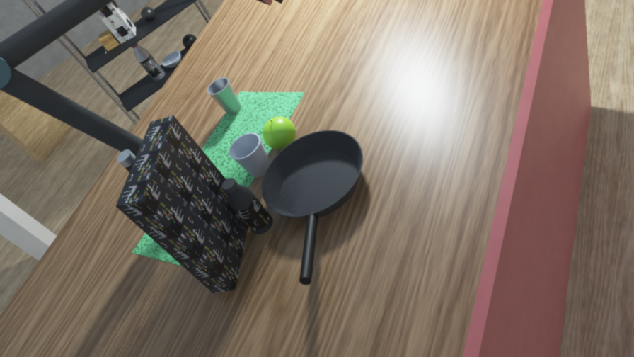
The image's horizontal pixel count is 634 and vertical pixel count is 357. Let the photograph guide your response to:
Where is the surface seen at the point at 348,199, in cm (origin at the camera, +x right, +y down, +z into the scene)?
(6.6, 4.4, 112.7)

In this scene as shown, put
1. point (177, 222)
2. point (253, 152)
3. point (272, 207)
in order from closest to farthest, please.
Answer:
point (177, 222) → point (272, 207) → point (253, 152)

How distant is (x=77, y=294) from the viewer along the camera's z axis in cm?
128.6

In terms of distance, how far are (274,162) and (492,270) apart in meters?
0.604

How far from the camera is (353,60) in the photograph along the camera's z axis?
1.434m

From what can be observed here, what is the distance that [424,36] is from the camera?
4.515ft

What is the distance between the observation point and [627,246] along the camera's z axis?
4.956ft

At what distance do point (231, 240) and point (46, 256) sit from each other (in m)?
0.637

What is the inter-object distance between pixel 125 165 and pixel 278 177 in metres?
0.352

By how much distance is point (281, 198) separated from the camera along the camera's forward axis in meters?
1.205

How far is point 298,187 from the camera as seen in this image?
1.207 metres

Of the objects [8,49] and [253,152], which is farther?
[253,152]

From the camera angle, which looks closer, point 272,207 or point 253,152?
point 272,207

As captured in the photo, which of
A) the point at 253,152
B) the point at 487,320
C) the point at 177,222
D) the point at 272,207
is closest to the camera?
the point at 487,320

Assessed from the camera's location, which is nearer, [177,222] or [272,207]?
[177,222]

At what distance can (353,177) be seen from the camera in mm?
1157

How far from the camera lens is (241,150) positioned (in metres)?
1.290

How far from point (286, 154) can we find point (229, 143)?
0.239 metres

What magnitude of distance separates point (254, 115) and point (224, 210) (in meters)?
0.414

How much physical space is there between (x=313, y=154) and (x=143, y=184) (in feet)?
1.491

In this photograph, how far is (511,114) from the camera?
109.5 cm

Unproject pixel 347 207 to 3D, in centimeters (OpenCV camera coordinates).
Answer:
(6.4, 6.1, 111.4)

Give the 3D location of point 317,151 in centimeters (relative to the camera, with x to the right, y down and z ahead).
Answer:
(0.1, -6.2, 125.2)
